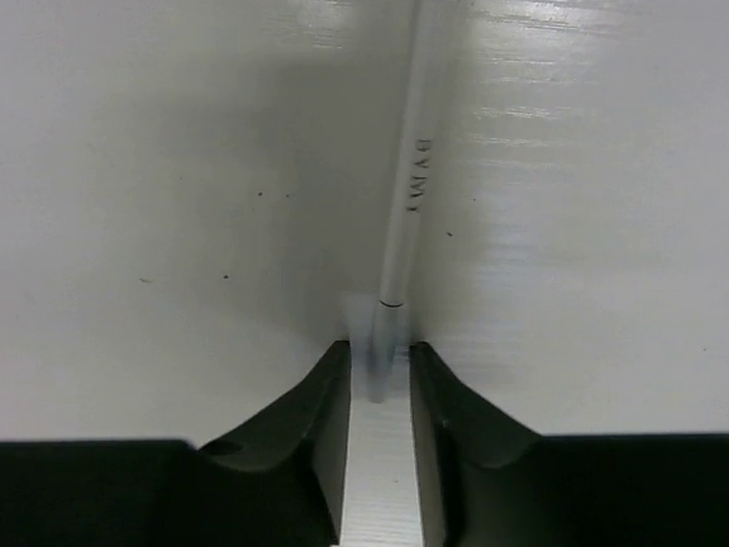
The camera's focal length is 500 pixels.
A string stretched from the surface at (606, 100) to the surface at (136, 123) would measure 10.4 cm.
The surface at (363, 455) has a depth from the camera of 18.2 cm.
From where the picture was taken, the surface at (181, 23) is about 10.1 cm away.
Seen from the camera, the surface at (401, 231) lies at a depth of 12.7 cm.
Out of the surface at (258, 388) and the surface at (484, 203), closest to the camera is the surface at (484, 203).
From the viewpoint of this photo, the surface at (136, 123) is 11.4 cm away.
